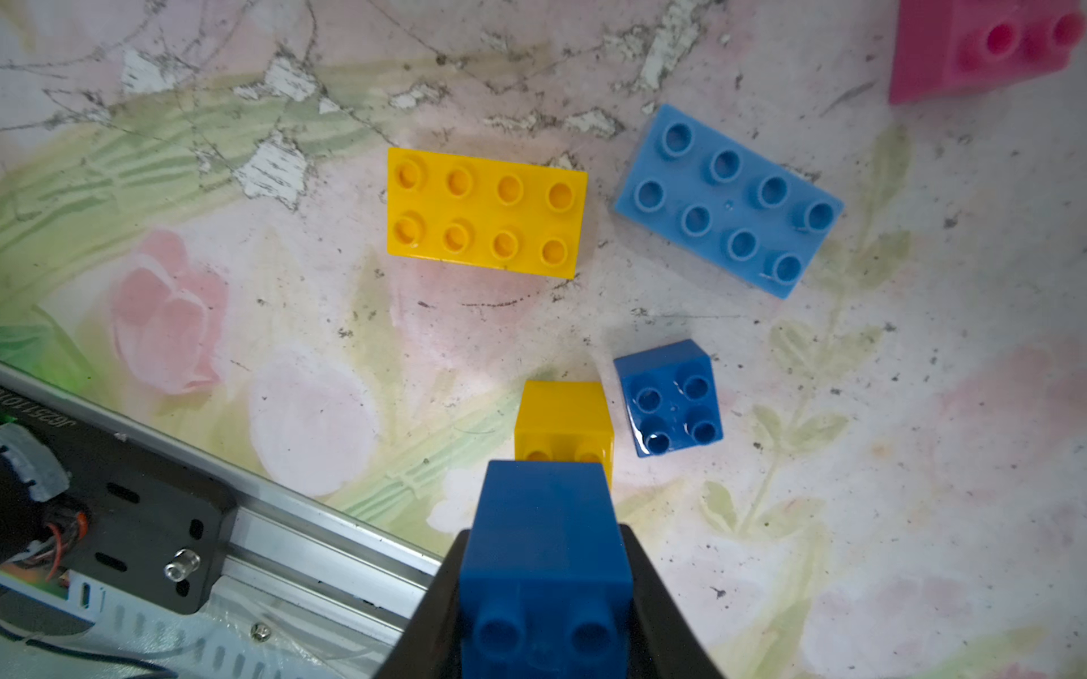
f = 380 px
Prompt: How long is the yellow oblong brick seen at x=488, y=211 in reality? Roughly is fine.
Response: approximately 6 centimetres

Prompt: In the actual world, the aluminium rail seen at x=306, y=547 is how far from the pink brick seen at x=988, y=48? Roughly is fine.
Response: approximately 30 centimetres

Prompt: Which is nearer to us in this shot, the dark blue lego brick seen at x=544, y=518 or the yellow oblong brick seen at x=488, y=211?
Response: the dark blue lego brick

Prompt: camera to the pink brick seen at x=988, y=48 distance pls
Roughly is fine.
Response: approximately 10 centimetres

